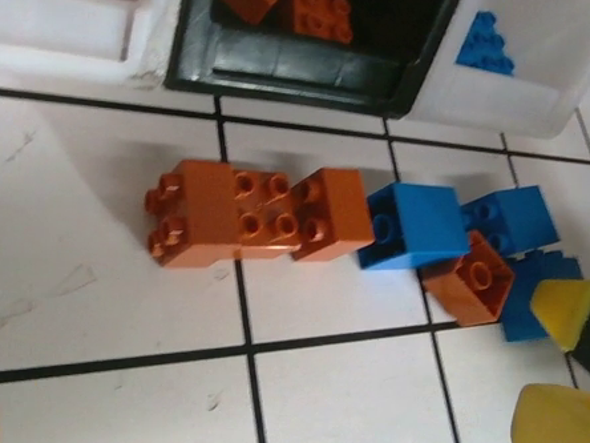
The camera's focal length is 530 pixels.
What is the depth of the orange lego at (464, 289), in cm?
25.8
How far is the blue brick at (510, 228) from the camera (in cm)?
25.6
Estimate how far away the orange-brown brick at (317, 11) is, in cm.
26.1
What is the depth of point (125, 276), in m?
0.191
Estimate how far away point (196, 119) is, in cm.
22.7
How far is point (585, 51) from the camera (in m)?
0.283
